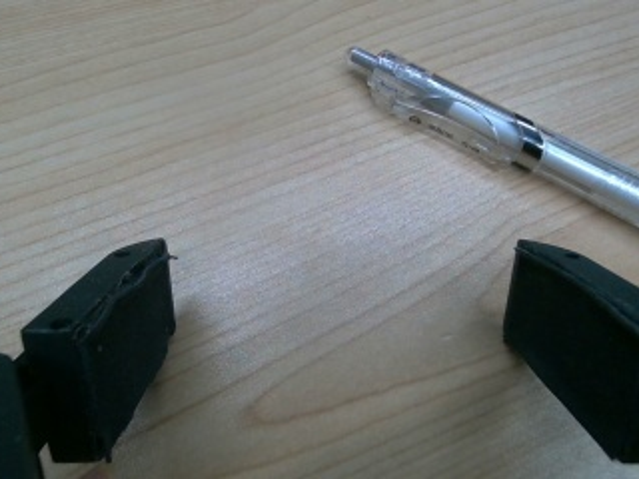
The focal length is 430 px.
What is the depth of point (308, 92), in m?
0.138
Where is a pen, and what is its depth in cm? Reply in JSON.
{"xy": [414, 94], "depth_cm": 12.9}
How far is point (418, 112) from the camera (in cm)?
13.0
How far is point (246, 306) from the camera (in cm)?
10.4
